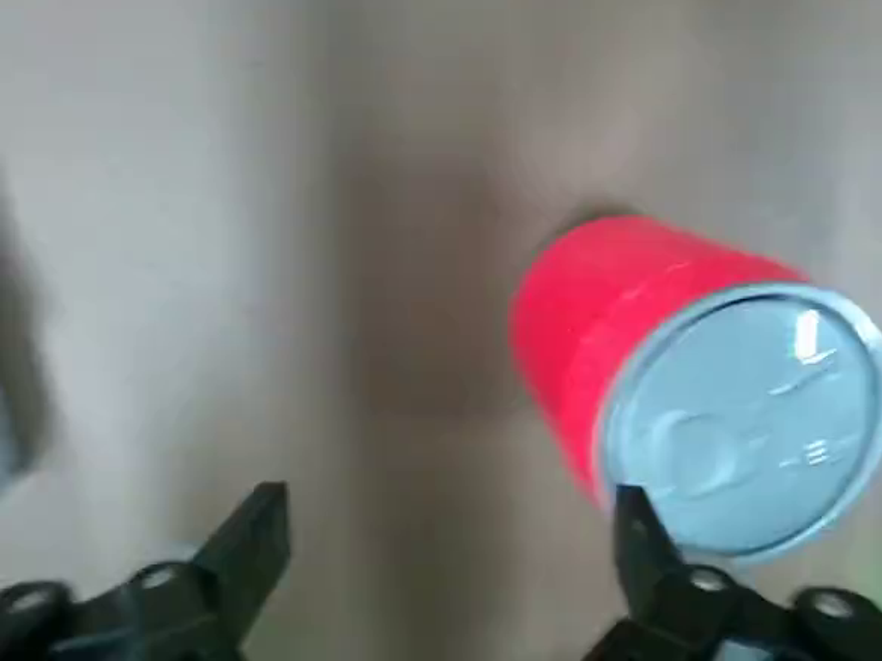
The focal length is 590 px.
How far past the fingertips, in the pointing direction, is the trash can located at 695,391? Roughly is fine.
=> 148 mm.
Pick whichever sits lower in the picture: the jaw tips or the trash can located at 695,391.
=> The jaw tips.
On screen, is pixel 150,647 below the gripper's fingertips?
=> Yes.
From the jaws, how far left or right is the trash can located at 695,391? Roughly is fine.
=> Right: 114 mm.
